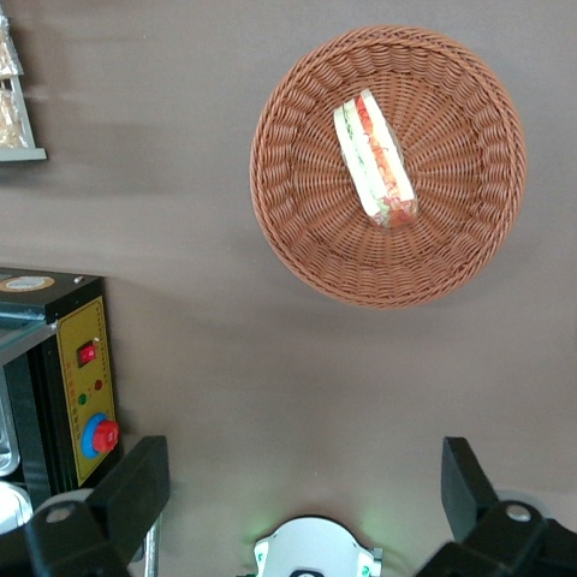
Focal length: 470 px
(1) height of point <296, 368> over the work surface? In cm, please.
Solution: Its height is 0.0 cm.
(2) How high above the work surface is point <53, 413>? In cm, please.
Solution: Its height is 12.1 cm.
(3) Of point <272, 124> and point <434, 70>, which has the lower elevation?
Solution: Point <434, 70> is lower.
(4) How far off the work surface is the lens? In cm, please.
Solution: It's 57.0 cm up.
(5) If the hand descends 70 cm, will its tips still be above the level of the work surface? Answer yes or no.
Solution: No
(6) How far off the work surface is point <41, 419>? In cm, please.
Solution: It's 12.9 cm up.
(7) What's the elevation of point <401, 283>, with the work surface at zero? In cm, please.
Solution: It's 3.7 cm up.
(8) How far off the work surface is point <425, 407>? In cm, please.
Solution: It's 0.0 cm up.
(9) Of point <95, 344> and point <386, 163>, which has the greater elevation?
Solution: Point <386, 163> is higher.
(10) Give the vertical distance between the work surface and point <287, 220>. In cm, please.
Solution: Its height is 3.3 cm.
